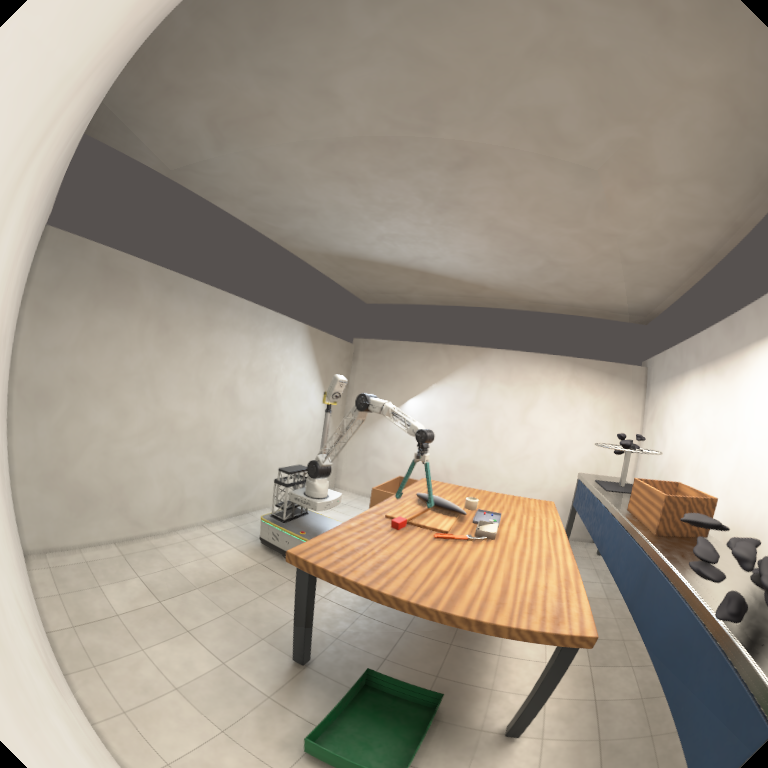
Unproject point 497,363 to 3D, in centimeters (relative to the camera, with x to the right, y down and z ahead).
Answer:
(138.0, -24.9, 367.0)

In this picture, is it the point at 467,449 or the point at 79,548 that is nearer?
the point at 79,548

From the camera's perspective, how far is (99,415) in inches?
59.27

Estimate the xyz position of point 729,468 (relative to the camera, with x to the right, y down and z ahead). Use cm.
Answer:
(225.7, 55.2, 110.9)

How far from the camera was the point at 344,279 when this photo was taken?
380.4cm

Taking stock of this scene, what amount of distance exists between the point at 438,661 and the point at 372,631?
0.443m

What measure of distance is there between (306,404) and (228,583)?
229.1 cm

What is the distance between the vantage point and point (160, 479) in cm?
197.7

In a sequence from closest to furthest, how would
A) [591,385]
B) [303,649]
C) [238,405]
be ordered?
1. [303,649]
2. [238,405]
3. [591,385]

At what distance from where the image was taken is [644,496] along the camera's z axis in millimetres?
1304

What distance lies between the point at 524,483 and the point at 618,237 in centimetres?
282.0

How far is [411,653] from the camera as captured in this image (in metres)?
1.313

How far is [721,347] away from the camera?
4.422ft

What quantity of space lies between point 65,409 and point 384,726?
2.446 metres

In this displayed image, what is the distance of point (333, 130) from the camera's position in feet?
4.351

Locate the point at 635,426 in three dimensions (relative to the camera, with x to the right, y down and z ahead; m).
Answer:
(2.964, 0.501, 2.878)

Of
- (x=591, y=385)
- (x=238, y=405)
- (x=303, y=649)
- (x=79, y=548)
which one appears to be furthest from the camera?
(x=591, y=385)

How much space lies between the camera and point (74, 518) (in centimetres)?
126.6

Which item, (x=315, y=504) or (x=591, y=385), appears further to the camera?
(x=591, y=385)

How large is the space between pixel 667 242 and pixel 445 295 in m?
2.700

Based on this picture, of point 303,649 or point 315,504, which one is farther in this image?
point 315,504

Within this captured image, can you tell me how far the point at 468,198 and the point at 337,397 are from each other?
6.009 feet

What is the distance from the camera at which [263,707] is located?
2.515ft
